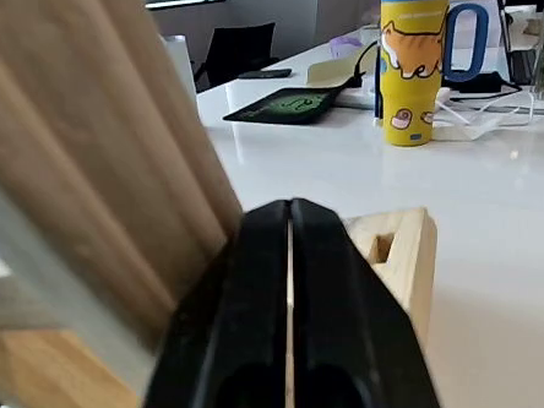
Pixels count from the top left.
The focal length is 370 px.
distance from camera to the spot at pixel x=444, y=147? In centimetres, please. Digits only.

50.6

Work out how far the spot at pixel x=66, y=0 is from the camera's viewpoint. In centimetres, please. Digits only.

6.1

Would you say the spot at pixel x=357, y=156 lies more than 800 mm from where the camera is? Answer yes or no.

No.

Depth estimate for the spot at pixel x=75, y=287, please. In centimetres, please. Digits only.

7.1

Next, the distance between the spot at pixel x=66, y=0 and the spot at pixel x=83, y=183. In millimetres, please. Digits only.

30

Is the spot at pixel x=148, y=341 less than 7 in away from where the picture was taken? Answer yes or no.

Yes.

